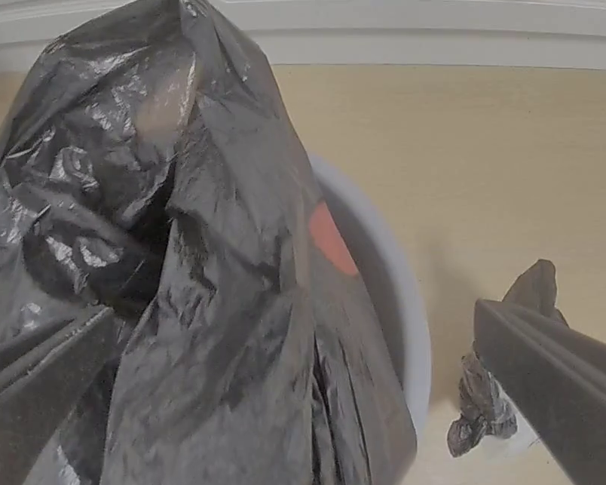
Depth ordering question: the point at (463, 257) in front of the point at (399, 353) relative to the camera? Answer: No
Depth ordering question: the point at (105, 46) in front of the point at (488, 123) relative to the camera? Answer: Yes
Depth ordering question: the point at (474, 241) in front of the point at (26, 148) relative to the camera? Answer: No
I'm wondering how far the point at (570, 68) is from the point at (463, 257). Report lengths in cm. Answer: My estimate is 33 cm.
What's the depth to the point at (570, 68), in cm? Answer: I'd say 46 cm.
